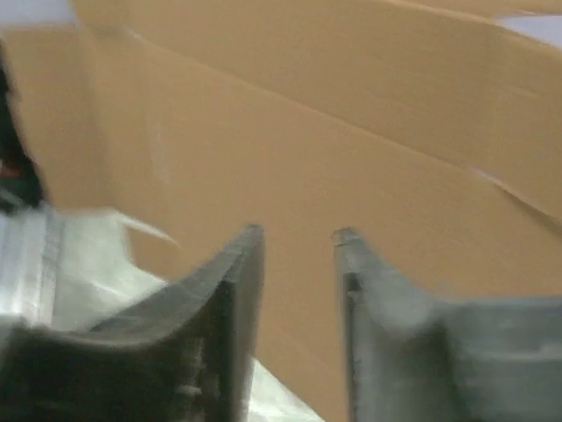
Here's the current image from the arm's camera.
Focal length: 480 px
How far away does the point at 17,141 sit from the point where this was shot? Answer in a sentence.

The depth of the point at 17,141 is 59.8 centimetres.

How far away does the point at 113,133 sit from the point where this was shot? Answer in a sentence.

The depth of the point at 113,133 is 41.6 centimetres.

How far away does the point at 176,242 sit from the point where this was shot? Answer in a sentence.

The depth of the point at 176,242 is 44.4 centimetres.

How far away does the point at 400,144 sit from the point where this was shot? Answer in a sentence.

The depth of the point at 400,144 is 22.3 centimetres.

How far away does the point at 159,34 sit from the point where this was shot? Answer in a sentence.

The depth of the point at 159,34 is 31.5 centimetres.

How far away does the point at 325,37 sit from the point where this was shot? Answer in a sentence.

The depth of the point at 325,37 is 22.2 centimetres.

